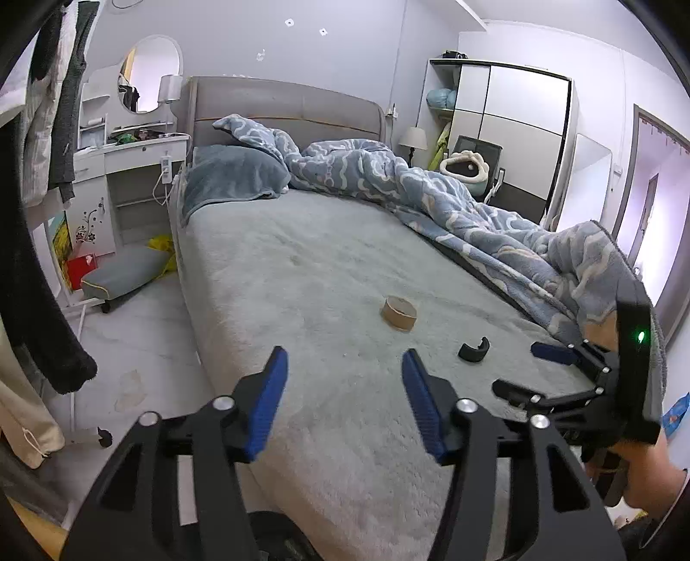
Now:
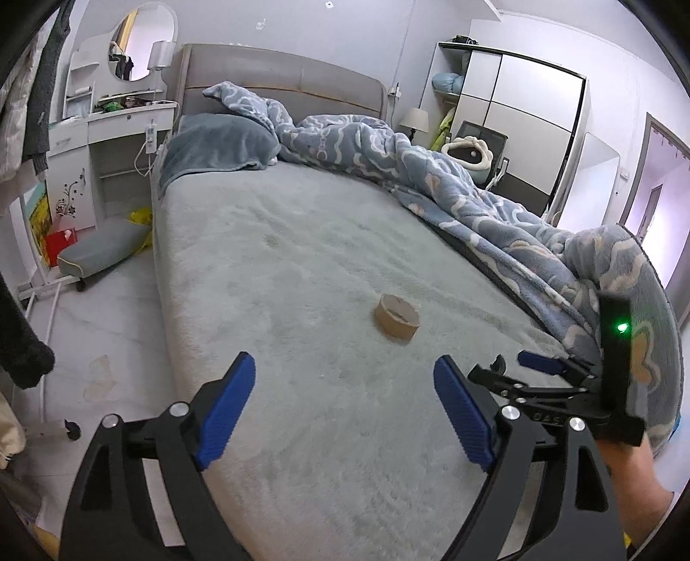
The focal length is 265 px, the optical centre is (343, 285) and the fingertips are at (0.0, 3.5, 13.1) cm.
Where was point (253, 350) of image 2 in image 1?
[291, 341]
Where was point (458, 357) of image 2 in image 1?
[448, 342]
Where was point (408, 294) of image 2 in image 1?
[409, 296]
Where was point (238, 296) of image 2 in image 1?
[274, 303]
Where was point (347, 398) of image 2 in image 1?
[364, 369]
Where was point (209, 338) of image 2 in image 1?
[255, 334]
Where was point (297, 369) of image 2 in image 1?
[326, 351]
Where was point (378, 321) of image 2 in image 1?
[385, 316]
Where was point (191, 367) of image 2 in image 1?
[241, 358]
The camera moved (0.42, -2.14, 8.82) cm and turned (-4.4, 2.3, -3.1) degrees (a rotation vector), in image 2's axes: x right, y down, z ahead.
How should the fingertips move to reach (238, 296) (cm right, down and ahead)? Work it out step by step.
In image 1: (274, 303)
Lens distortion: too large to triangulate
Estimated depth ≈ 28.6 cm
Right of the camera ≈ -11.9 cm
Down from the camera ≈ 1.2 cm
Offset = (right, down, depth) - fingertips = (-11.9, 1.2, 28.6) - (0.0, 3.5, 13.1) = (-11.9, -2.3, 15.5) cm
Between the fingers? no
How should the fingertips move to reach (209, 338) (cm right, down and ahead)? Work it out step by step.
In image 1: (255, 334)
Lens distortion: too large to triangulate
Estimated depth ≈ 23.8 cm
Right of the camera ≈ -13.4 cm
Down from the camera ≈ 5.3 cm
Offset = (right, down, depth) - fingertips = (-13.4, 5.3, 23.8) - (0.0, 3.5, 13.1) = (-13.4, 1.8, 10.7) cm
Between the fingers? no
